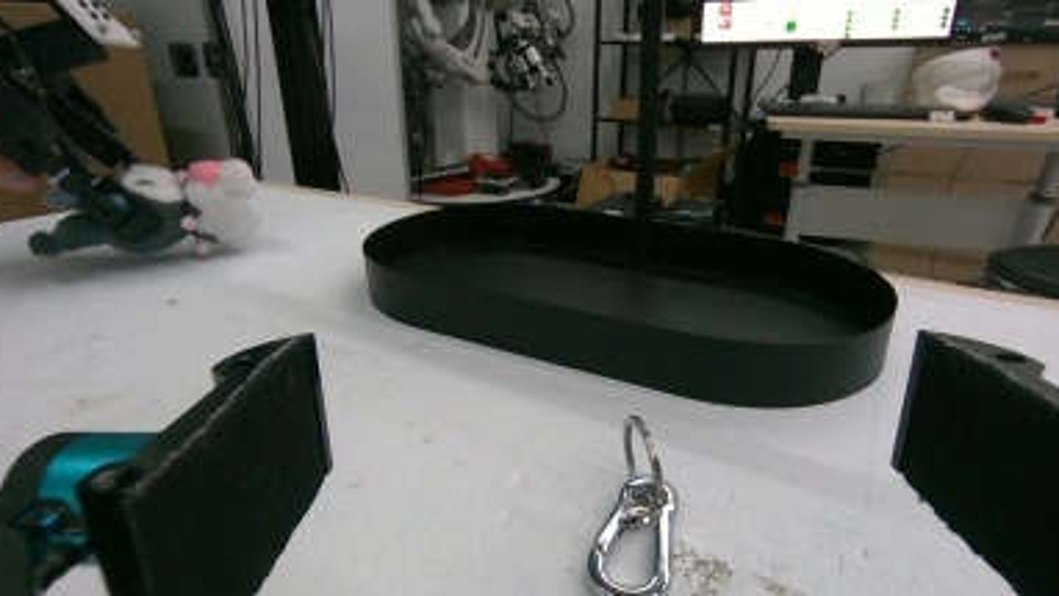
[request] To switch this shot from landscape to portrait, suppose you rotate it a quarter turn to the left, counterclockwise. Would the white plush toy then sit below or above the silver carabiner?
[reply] below
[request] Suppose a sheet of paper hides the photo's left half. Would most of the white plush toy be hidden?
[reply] yes
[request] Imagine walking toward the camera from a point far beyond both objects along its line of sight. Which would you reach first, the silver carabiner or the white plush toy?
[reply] the white plush toy
